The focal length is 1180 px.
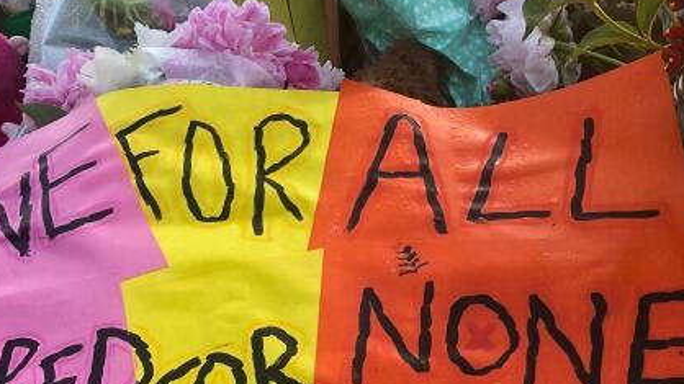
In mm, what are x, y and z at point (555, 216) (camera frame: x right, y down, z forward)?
(222, 26, 1233)

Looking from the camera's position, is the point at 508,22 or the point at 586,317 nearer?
the point at 586,317

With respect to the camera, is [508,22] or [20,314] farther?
[508,22]

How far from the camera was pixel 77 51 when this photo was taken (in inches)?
62.2

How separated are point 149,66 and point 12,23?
16.8 inches

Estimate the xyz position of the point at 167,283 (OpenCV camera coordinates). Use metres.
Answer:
(-0.18, 0.09, 1.19)

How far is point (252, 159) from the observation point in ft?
4.37

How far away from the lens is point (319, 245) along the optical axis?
1230mm

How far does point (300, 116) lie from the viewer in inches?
54.5

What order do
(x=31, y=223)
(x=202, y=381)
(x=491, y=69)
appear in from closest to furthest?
(x=202, y=381)
(x=31, y=223)
(x=491, y=69)

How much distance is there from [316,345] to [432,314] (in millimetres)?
120

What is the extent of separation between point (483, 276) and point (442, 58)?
492 mm

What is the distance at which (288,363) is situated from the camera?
1099 mm

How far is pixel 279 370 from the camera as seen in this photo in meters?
1.09

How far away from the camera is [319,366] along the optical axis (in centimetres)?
110

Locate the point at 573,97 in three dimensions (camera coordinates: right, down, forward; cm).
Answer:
(26, -11, 134)

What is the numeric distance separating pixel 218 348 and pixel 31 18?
87 cm

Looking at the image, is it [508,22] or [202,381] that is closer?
[202,381]

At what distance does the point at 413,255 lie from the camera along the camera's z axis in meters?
1.21

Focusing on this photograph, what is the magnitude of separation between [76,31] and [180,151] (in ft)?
1.33

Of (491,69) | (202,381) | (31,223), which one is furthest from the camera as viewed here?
(491,69)

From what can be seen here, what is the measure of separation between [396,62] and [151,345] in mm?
613

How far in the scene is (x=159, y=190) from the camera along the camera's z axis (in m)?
1.30
